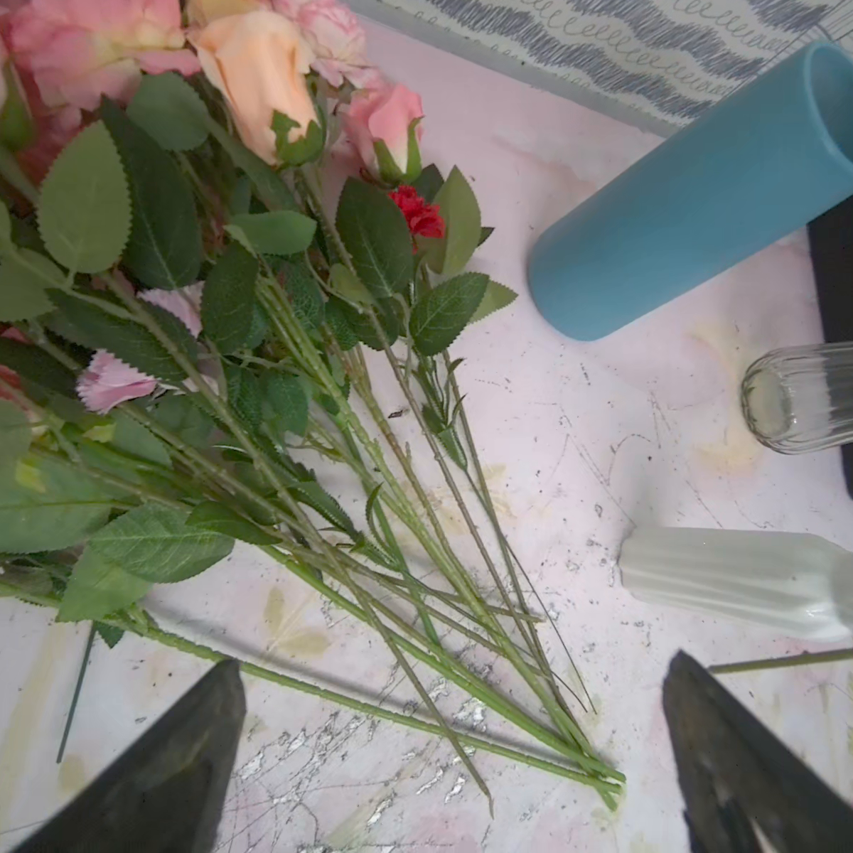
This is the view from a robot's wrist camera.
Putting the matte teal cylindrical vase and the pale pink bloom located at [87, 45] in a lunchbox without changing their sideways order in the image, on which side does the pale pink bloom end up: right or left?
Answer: Left.
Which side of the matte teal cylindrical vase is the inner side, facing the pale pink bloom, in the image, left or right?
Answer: Left.
